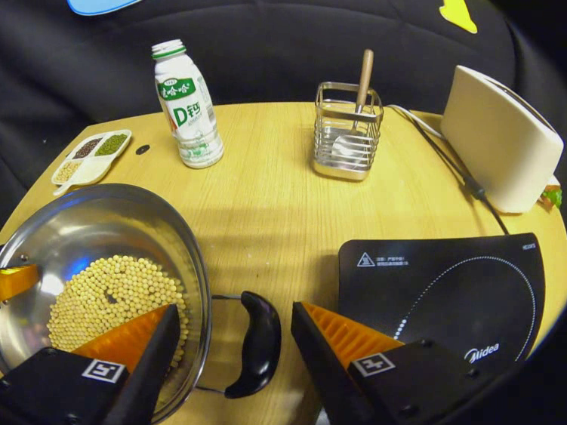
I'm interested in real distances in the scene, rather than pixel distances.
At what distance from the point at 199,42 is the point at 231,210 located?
471mm

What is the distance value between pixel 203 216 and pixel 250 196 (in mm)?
63

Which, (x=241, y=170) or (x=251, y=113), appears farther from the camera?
(x=251, y=113)

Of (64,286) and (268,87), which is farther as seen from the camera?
(268,87)

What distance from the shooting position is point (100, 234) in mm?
203

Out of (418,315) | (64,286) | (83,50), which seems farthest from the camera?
(83,50)

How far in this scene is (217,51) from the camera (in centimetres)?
43.2

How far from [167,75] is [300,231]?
251 millimetres

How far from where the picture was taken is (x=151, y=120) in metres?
0.46

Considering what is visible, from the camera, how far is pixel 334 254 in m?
0.24

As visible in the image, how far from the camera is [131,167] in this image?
13.52 inches

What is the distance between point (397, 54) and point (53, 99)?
910mm

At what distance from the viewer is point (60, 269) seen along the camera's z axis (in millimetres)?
180

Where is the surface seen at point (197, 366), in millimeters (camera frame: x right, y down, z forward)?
(-39, 93, 98)

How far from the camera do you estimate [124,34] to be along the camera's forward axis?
32.1 cm

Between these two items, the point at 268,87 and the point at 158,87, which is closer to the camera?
the point at 158,87

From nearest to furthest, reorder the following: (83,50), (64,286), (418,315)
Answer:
(418,315)
(64,286)
(83,50)

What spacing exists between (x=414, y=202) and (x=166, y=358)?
309 mm

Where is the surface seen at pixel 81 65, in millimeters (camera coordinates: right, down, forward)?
(-467, -421, 329)

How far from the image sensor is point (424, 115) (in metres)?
0.43

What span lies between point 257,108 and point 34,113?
0.62m

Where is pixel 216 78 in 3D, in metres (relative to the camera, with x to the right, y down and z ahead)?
(-0.148, -0.374, 0.498)

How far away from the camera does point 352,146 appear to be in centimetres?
28.0
